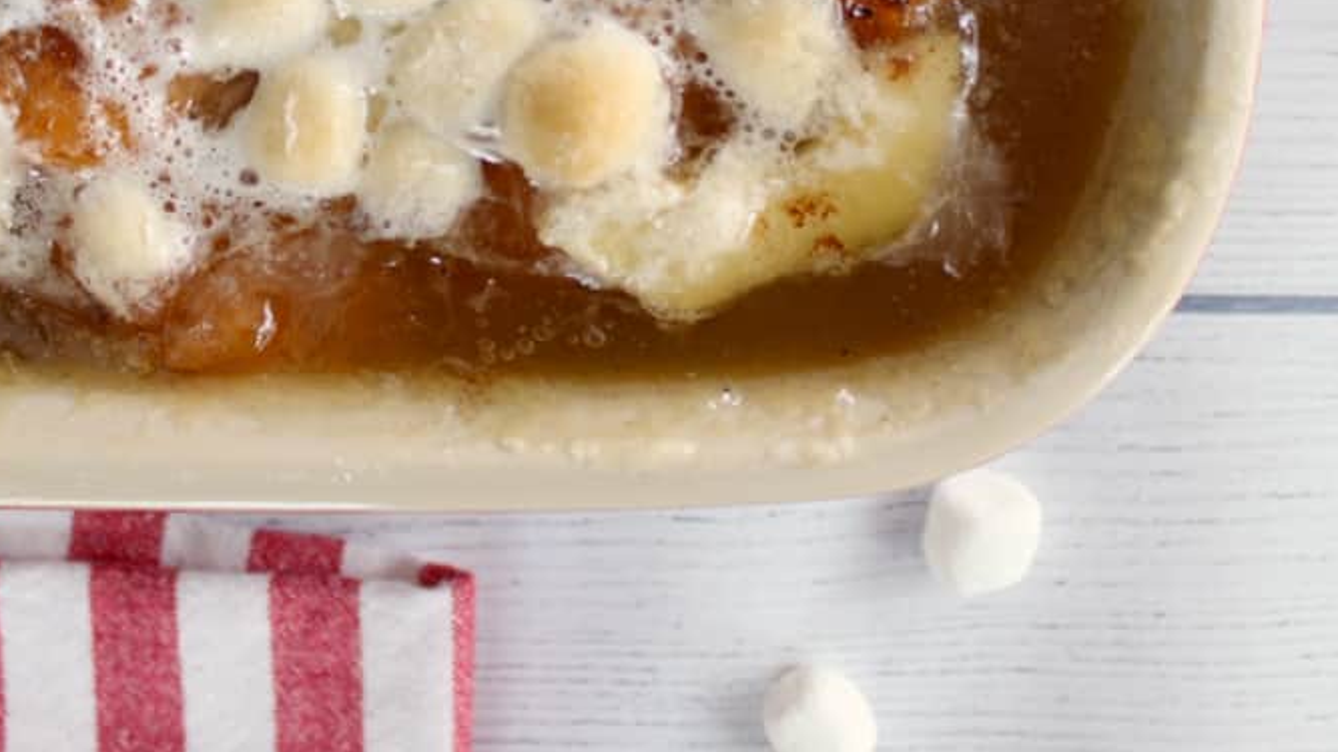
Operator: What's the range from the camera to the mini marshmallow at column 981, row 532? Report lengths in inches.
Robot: About 13.6 in
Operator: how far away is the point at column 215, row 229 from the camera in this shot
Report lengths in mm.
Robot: About 322 mm
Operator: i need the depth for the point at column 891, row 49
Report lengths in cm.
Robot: About 32.0 cm
